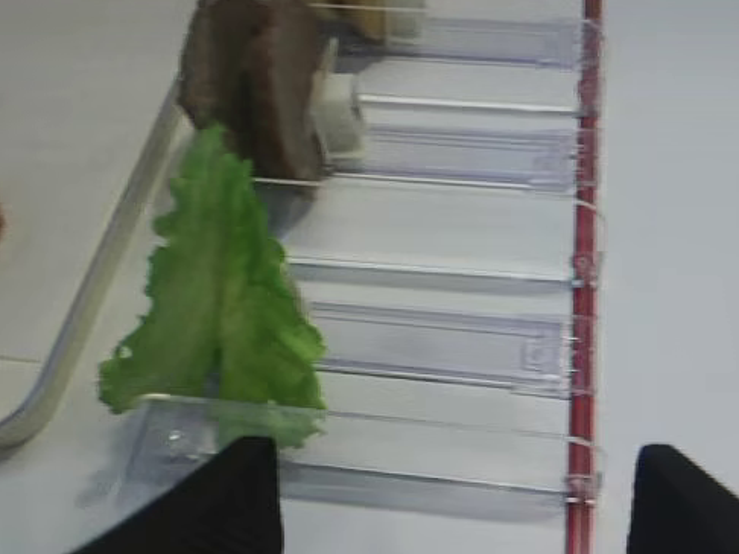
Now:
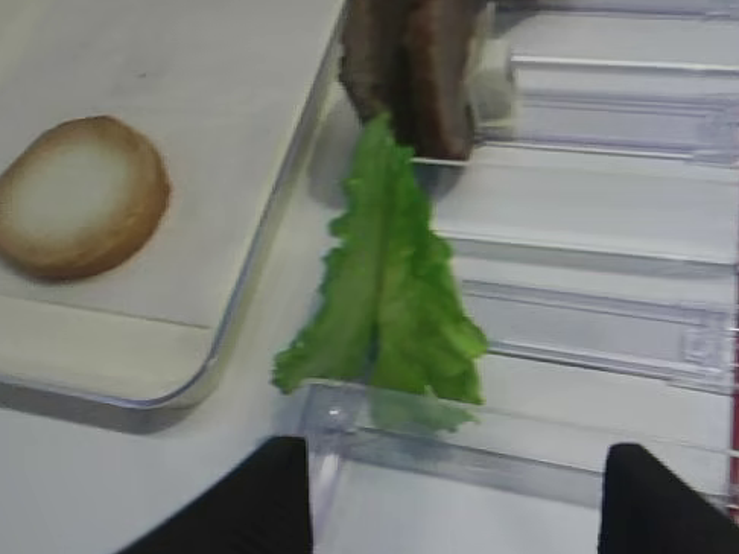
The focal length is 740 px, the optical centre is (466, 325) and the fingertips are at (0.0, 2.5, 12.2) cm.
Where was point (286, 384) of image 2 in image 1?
[116, 400]
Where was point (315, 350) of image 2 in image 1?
[146, 361]
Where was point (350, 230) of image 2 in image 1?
[180, 232]
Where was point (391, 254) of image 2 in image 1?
[229, 265]
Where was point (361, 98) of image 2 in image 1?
[200, 117]
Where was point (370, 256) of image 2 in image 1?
[207, 267]
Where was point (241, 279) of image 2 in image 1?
[74, 307]
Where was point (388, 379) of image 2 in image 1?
[230, 395]
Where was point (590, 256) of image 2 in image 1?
[437, 277]
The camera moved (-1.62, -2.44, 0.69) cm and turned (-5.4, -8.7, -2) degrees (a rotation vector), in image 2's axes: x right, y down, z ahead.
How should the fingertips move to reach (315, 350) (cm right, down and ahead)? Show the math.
Same point in image 1: (146, 361)
Lens distortion: small
With the camera's turn undone = (146, 361) rotated by (5.4, 8.7, 2) degrees = (272, 282)
Disparity in y = 282 - 350 = -68 px
Pixels from centre = 282 - 325 = -43 px
Depth = (focal length * move down - pixels from centre * move ahead) / disparity = (740 * (-2.44) - (-43) * 0.69) / (-68) = (-1805.6 - (-29.67)) / (-68) = -1775.93 / (-68) = 26.1 cm
Right of the camera = (x - centre x) * depth / focal length = (315 - 466) * 26.1 / 740 = -5.3 cm
Down from the camera = (y - centre y) * depth / focal length = (350 - 325) * 26.1 / 740 = 0.9 cm
Offset = (right, down, depth) - fingertips = (-5.3, 0.9, 26.1) - (0.0, 2.5, 12.2) = (-5.3, -1.6, 13.9) cm
Is that point where the fingertips would close? no
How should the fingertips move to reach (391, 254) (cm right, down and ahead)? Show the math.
Same point in image 1: (229, 265)
Lens distortion: small
With the camera's turn undone = (229, 265) rotated by (5.4, 8.7, 2) degrees = (349, 191)
Disparity in y = 191 - 254 = -63 px
Pixels from centre = 191 - 325 = -134 px
Depth = (focal length * move down - pixels from centre * move ahead) / disparity = (740 * (-2.44) - (-134) * 0.69) / (-63) = (-1805.6 - (-92.46)) / (-63) = -1713.14 / (-63) = 27.2 cm
Right of the camera = (x - centre x) * depth / focal length = (391 - 466) * 27.2 / 740 = -2.8 cm
Down from the camera = (y - centre y) * depth / focal length = (254 - 325) * 27.2 / 740 = -2.6 cm
Offset = (right, down, depth) - fingertips = (-2.8, -2.6, 27.2) - (0.0, 2.5, 12.2) = (-2.8, -5.1, 15.0) cm
Is that point where the fingertips would close? no
